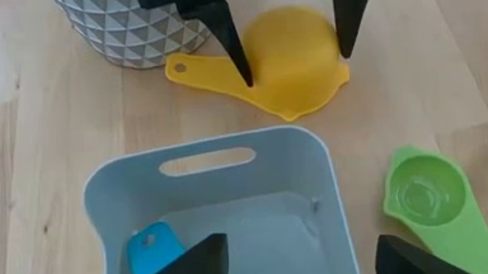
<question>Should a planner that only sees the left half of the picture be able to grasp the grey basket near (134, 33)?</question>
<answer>yes</answer>
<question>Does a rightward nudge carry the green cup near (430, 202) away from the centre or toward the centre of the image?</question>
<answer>away from the centre</answer>
